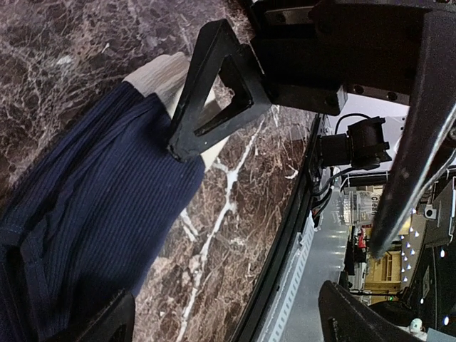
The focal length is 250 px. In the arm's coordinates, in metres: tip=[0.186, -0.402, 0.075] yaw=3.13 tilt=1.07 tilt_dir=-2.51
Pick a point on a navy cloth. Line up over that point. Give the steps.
Navy cloth: pixel (87, 220)
Spot straight below the gripper: (151, 279)
Gap right in the image ≈ -0.036 m
Gap up in the image ≈ 0.035 m
Image right, in the arm's axes = (cos(yaw), sin(yaw)) = (cos(3.13), sin(3.13)) = (-1.000, 0.012)
Image up, in the arm's axes = (-sin(yaw), cos(yaw)) = (-0.012, -1.000)
Move = gap right × image right + gap up × image up = -0.036 × (-1.000, 0.012) + 0.035 × (-0.012, -1.000) = (0.036, -0.035) m
Target = tip + move = (0.186, -0.402) + (0.036, -0.035) = (0.222, -0.437) m
Distance to move = √(0.036² + (-0.035)²) = 0.050 m
Lined up before moving (within 0.02 m)? 0.050 ≥ 0.02, so no
